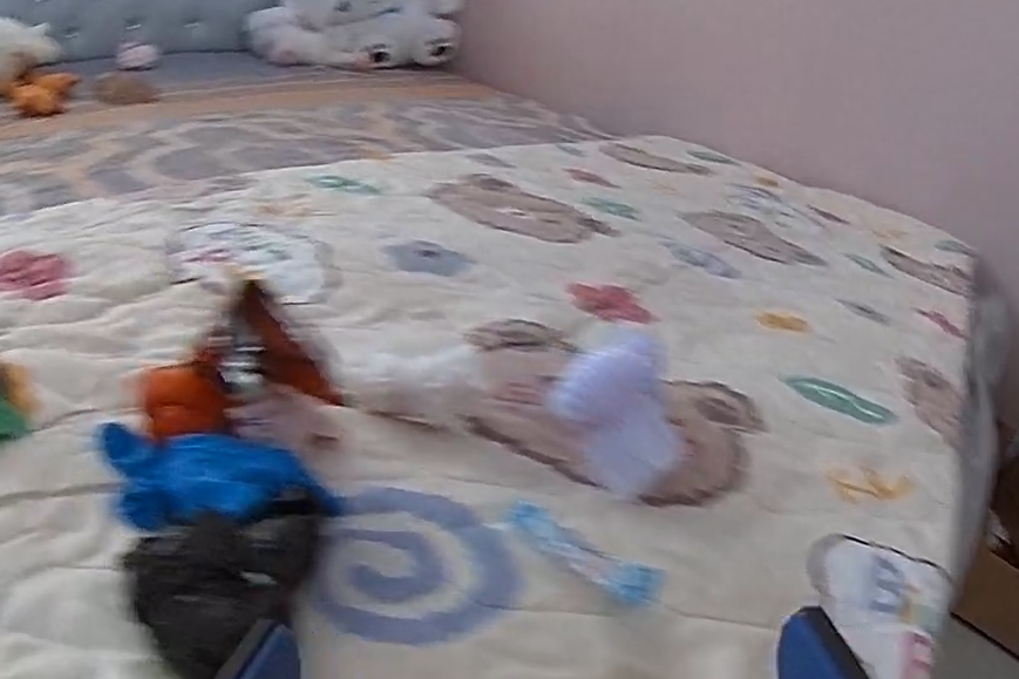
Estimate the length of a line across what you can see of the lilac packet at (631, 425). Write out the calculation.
Actual size ≈ 8.5 cm
Endpoints: (586, 349), (663, 479)
Size in pixels = √((663 − 586)² + (479 − 349)²) = 151 px
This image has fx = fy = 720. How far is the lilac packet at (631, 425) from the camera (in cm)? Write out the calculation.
Depth = focal length × actual size / size in pixels = 720 × 8.5 / 151 = 40.5 cm
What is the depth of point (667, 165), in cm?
144.1
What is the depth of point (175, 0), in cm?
162.4
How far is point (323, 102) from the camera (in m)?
1.45
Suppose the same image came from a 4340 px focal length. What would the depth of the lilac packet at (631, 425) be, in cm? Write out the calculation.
Depth = focal length × actual size / size in pixels = 4340 × 8.5 / 151 = 244.3 cm
